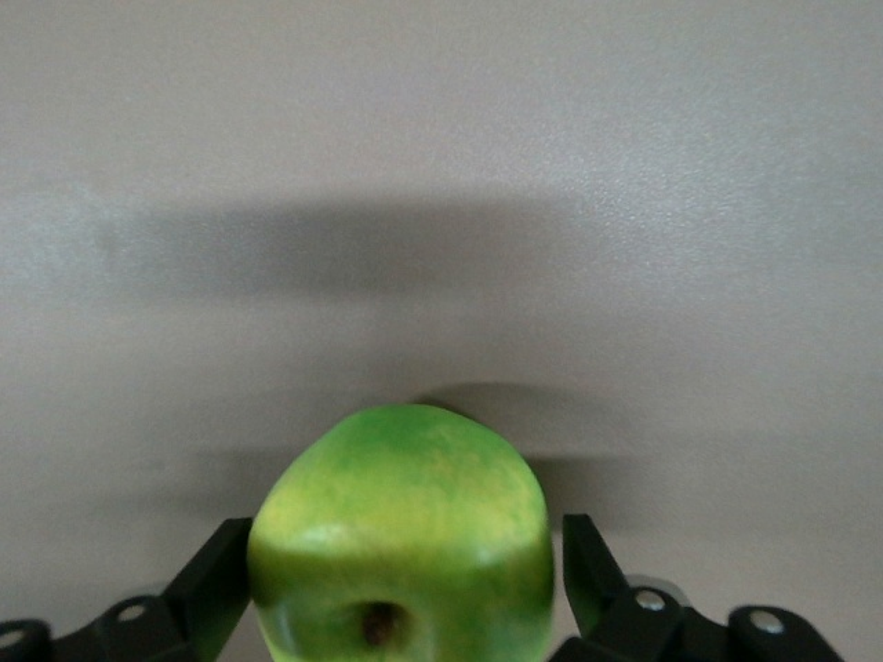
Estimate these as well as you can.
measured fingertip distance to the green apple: 5.2 centimetres.
